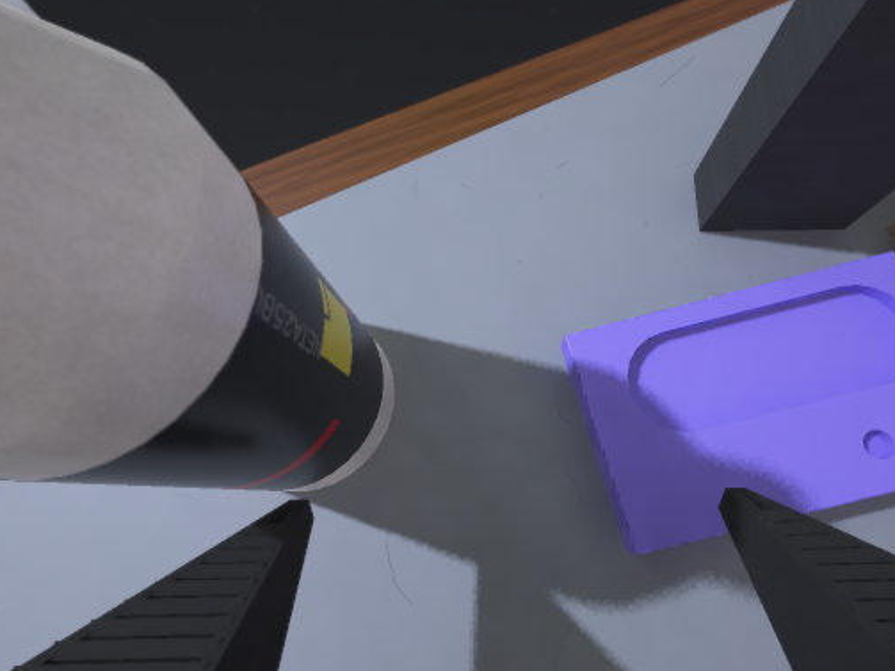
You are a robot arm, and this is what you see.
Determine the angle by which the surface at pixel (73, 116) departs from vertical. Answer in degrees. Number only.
32
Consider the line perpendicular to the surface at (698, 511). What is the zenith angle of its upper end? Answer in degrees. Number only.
0
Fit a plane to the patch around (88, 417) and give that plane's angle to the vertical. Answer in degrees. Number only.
0
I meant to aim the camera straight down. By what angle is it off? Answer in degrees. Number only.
22
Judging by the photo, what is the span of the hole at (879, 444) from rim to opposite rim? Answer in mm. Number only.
8
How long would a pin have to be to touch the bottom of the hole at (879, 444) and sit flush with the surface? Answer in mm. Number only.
4
